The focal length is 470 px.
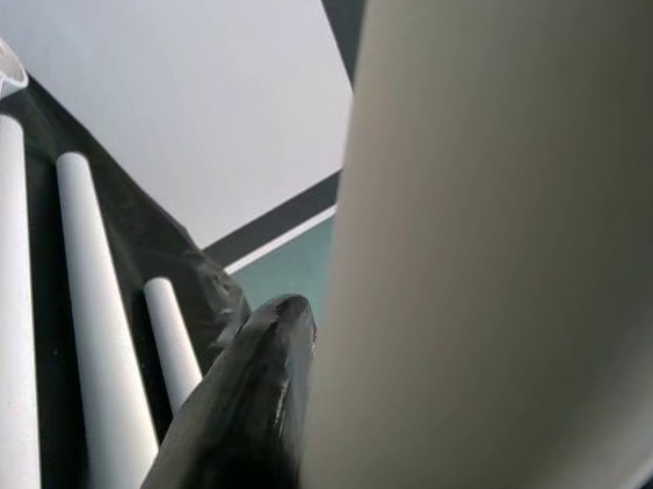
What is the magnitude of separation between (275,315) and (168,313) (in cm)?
34.6

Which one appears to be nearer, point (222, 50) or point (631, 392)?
point (631, 392)

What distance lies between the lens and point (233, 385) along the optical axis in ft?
0.22

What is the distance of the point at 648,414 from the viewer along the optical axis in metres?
0.06

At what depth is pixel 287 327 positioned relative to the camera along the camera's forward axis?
8.0 cm

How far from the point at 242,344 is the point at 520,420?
4.2 centimetres

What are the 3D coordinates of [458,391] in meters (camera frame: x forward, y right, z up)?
(0.064, 0.018, -0.020)

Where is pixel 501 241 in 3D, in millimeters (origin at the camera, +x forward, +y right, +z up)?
(54, 20, 0)

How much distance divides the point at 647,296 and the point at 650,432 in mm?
24

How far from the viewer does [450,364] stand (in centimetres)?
6.3

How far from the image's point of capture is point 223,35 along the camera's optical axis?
22.85 inches

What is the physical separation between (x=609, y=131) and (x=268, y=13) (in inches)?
24.28

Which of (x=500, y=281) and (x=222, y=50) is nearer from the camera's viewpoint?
(x=500, y=281)

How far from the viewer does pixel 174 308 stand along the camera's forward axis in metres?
0.41

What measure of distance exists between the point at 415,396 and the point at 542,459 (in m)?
0.02

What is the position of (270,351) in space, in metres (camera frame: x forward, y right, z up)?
(0.075, -0.009, -0.017)

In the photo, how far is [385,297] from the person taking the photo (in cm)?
6.5

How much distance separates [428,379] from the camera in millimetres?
65

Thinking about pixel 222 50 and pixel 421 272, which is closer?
pixel 421 272

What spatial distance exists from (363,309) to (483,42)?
0.04 metres

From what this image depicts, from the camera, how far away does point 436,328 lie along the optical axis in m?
0.06
